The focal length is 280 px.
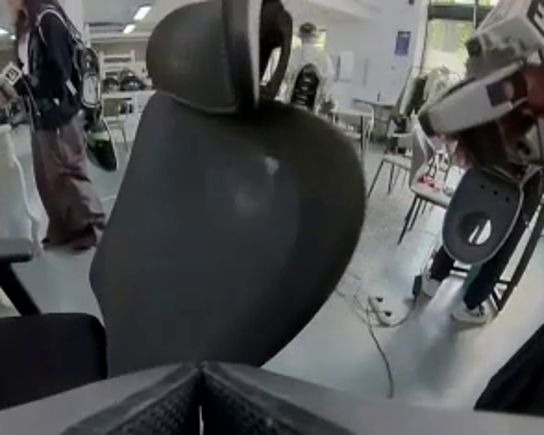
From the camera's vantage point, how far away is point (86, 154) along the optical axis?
4.129ft

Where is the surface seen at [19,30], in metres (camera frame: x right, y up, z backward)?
(-1.079, 0.894, -0.794)

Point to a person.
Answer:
[49, 104]

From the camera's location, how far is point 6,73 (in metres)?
0.79

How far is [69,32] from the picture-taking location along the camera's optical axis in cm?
92.9

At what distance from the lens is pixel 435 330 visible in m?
1.35

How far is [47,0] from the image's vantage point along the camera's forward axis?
0.80 m

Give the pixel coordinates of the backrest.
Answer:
(232, 198)

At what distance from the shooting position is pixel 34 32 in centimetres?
80.9

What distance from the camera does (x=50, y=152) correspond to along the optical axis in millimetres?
1082

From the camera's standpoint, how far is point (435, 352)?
122.4 cm
